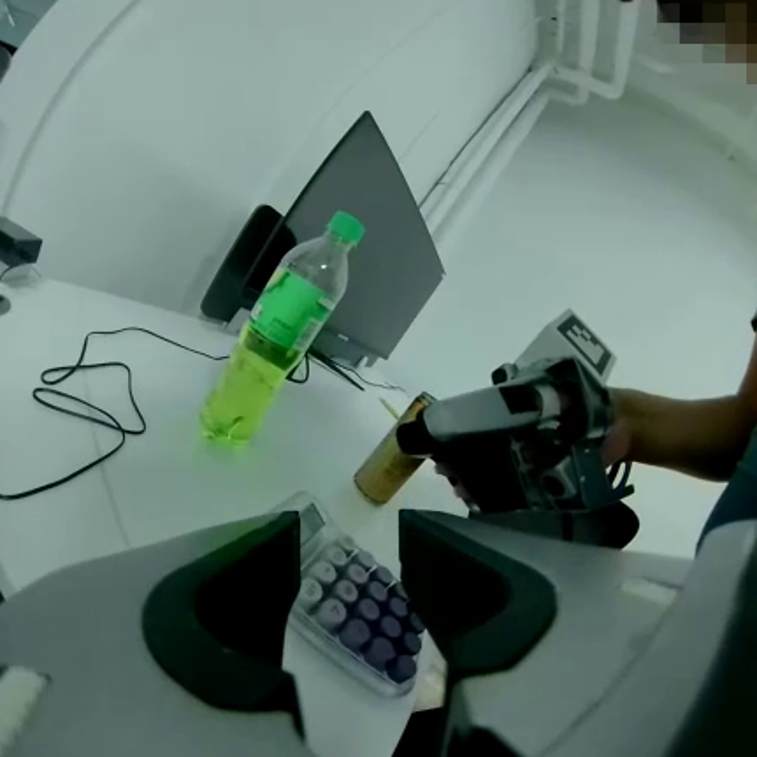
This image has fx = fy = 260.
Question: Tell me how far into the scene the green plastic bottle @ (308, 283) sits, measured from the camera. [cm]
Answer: 19.8 centimeters

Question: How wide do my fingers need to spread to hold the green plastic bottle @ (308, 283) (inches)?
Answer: 2.1 inches

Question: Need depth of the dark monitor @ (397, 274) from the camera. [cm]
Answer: 65.4 centimeters

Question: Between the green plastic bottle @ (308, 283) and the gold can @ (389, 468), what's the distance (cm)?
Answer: 21.6 centimeters

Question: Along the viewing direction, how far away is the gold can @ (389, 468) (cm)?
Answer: 30.0 centimeters

